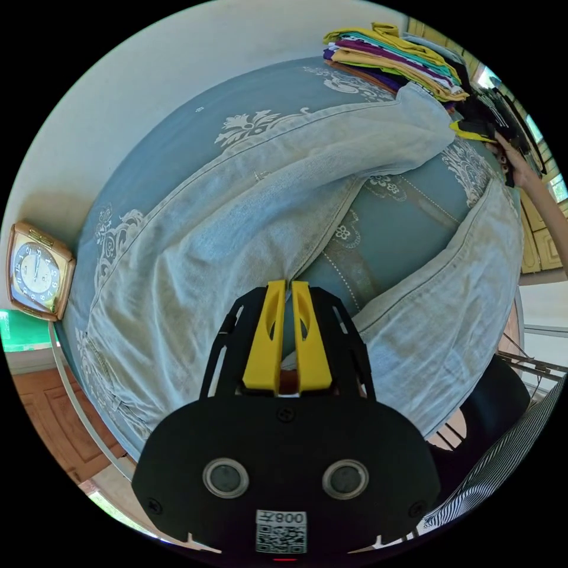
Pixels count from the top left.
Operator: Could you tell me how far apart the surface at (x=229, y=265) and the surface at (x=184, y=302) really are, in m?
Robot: 0.107 m
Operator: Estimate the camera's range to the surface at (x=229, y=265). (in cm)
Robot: 23.6 cm
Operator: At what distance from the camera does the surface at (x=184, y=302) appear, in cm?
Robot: 25.1 cm
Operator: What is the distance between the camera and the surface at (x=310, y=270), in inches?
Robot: 9.1 in
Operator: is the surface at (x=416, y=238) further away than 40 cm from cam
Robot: No
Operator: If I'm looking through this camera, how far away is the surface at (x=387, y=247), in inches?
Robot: 8.7 in
